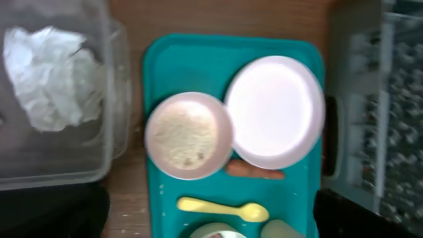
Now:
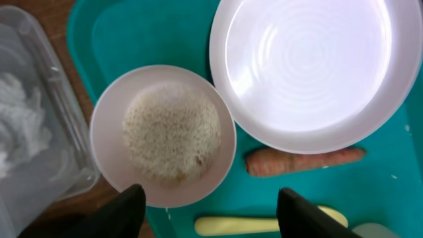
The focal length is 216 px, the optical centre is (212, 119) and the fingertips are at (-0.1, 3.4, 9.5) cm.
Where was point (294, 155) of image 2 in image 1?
[253, 166]
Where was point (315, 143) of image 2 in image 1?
[264, 162]
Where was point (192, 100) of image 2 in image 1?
[206, 118]
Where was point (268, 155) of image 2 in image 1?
[240, 162]
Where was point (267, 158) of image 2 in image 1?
[239, 164]
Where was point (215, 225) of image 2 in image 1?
[192, 204]
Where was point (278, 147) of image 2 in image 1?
[246, 159]
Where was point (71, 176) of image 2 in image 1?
[100, 145]
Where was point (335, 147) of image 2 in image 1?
[273, 167]
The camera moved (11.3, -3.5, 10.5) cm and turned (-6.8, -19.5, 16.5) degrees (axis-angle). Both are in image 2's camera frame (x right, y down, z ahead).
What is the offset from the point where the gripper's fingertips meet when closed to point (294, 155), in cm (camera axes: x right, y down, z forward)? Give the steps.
Match in image 1: (253, 166)
Lens distortion: small
Corrected for the turn = (253, 166) rotated by (6.8, 19.5, -16.5) degrees = (346, 118)
Parallax in x = 346 − 294 = 52 px
Pixels from centre = 346 − 212 = 134 px
Depth = (focal length × move right − pixels from centre × move ahead) ÷ parallax = (216 × 11.3 − 134 × 10.5) ÷ 52 = (2440.8 − 1407) ÷ 52 = 1033.8 ÷ 52 = 19.9 cm
Right of the camera = (x − centre x) × depth ÷ focal length = (294 − 212) × 19.9 ÷ 216 = 7.6 cm
Down from the camera = (y − centre y) × depth ÷ focal length = (155 − 119) × 19.9 ÷ 216 = 3.3 cm
From the fingertips = (right, down, depth) − fingertips = (7.6, 3.3, 19.9) − (-0.1, 3.4, 9.5) = (7.7, -0.1, 10.4) cm
Between the fingers? no
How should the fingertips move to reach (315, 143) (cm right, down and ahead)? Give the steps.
Match in image 1: (264, 162)
Lens distortion: small
Corrected for the turn = (264, 162) rotated by (6.8, 19.5, -16.5) degrees = (359, 110)
Parallax in x = 359 − 315 = 44 px
Pixels from centre = 359 − 212 = 147 px
Depth = (focal length × move right − pixels from centre × move ahead) ÷ parallax = (216 × 11.3 − 147 × 10.5) ÷ 44 = (2440.8 − 1543.5) ÷ 44 = 897.3 ÷ 44 = 20.4 cm
Right of the camera = (x − centre x) × depth ÷ focal length = (315 − 212) × 20.4 ÷ 216 = 9.7 cm
Down from the camera = (y − centre y) × depth ÷ focal length = (143 − 119) × 20.4 ÷ 216 = 2.3 cm
From the fingertips = (right, down, depth) − fingertips = (9.7, 2.3, 20.4) − (-0.1, 3.4, 9.5) = (9.8, -1.1, 10.9) cm
Between the fingers? no
